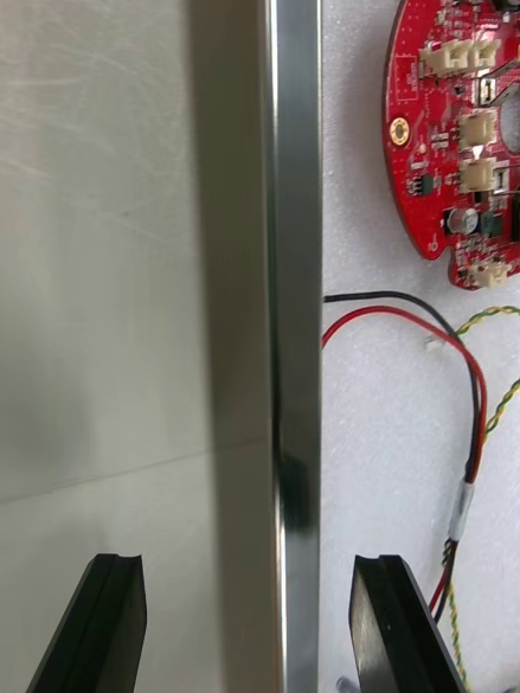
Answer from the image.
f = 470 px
pixel (x=117, y=370) camera range = 11.7 cm
camera-to-pixel (x=244, y=431) distance = 13.7 cm
camera depth of pixel (x=162, y=87) = 10.5 cm
